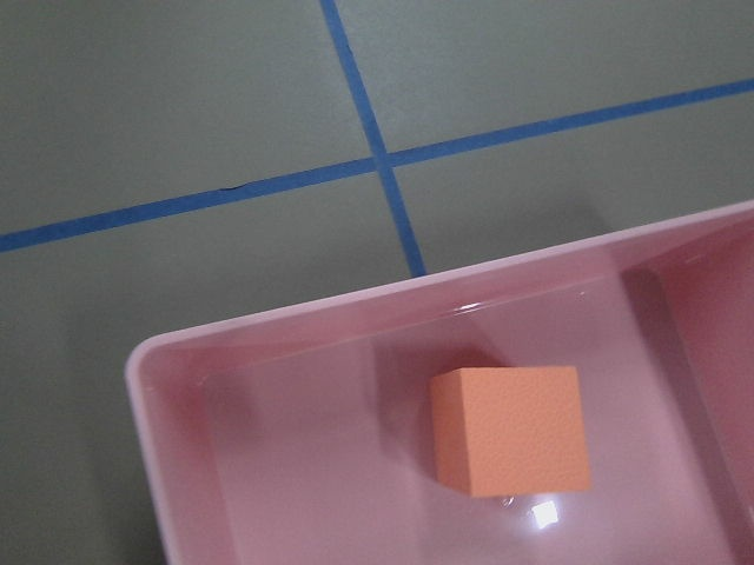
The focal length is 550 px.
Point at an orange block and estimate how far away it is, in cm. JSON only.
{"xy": [509, 424], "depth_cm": 26.9}
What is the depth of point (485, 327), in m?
0.34
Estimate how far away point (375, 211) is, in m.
0.35
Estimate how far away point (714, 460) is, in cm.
34.2
